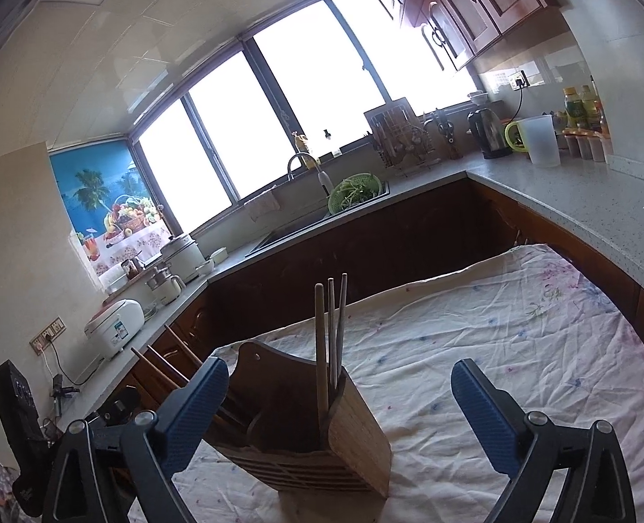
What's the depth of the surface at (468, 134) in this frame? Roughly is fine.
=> 50 inches
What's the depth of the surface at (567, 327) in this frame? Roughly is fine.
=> 10 inches
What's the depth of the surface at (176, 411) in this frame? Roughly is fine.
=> 3 inches
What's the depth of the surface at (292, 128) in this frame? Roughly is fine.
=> 70 inches
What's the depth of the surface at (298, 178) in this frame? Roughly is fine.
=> 67 inches
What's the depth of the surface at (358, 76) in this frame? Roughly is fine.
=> 61 inches
